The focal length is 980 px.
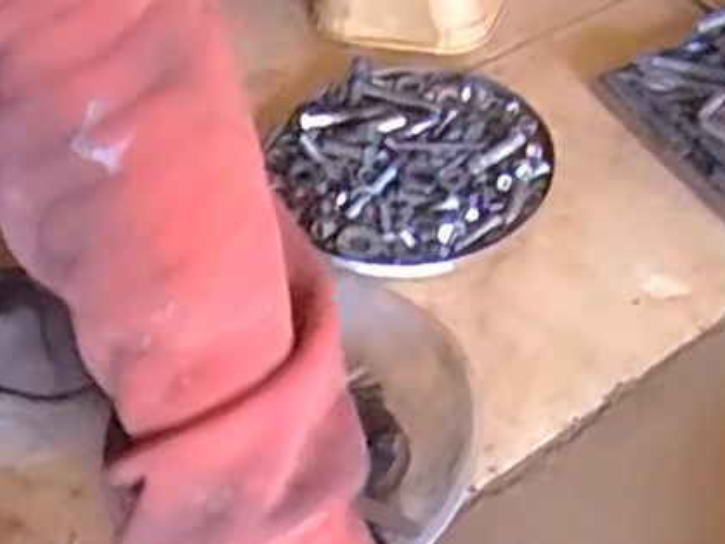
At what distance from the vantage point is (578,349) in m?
0.533

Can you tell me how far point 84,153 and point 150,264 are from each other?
0.037 metres

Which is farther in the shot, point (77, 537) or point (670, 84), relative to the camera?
point (670, 84)

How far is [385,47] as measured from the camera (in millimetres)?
720

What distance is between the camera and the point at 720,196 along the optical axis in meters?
0.582

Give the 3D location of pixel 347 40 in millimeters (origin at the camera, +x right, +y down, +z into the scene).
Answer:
(-10, -173, 730)

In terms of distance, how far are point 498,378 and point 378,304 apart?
8.4 cm

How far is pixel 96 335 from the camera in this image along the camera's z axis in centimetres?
30.8

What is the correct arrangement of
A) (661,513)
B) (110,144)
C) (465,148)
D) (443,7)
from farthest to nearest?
(443,7) > (465,148) > (661,513) > (110,144)

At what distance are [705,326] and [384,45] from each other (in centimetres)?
32.3

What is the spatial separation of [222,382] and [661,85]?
1.447 feet

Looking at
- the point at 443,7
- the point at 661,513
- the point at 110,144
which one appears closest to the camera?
the point at 110,144

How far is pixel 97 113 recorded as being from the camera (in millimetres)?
277

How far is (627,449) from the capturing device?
1.623ft

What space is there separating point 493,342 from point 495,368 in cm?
1.9

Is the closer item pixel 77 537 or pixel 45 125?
pixel 45 125

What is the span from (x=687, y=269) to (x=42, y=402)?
0.358m

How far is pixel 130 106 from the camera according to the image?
0.279 m

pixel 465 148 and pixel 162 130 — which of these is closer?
pixel 162 130

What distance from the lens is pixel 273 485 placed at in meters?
0.305

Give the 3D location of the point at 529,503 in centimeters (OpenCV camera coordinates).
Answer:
(8.3, 11.4, 48.1)

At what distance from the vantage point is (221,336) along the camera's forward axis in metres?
0.307

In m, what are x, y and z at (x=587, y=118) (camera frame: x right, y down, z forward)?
(0.153, -0.104, 0.650)
